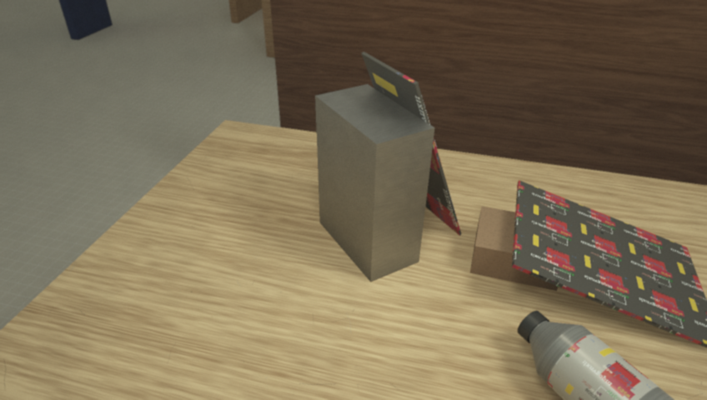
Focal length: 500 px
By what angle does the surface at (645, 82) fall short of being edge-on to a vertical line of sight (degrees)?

0

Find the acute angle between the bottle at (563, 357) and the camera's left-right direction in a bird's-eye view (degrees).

59

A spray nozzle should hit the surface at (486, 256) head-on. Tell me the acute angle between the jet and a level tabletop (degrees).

0

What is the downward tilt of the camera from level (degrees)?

35

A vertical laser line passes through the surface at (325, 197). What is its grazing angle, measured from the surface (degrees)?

0

